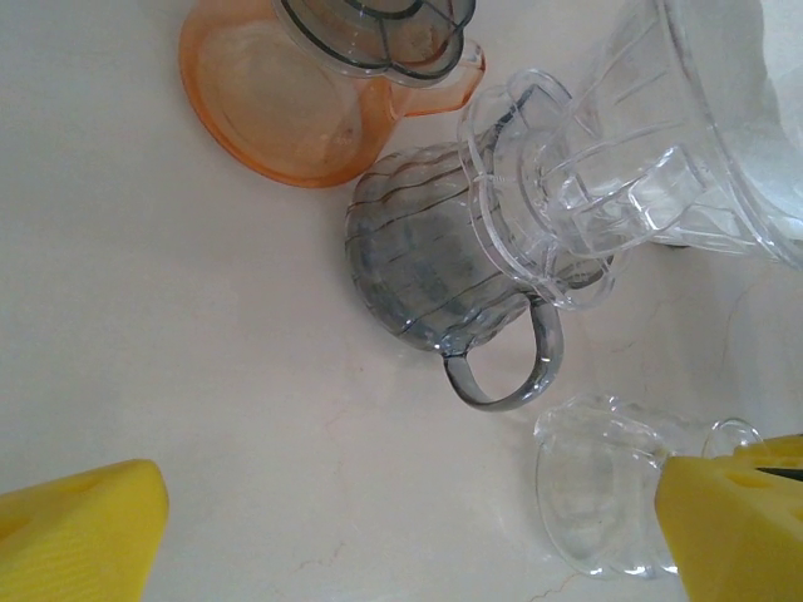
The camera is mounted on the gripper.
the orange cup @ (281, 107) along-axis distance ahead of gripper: 0.19 m
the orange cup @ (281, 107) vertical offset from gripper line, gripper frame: up by 0.05 m
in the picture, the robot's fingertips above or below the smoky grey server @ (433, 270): below
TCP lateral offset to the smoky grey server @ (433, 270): right by 0.01 m
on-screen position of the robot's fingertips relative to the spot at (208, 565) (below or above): above
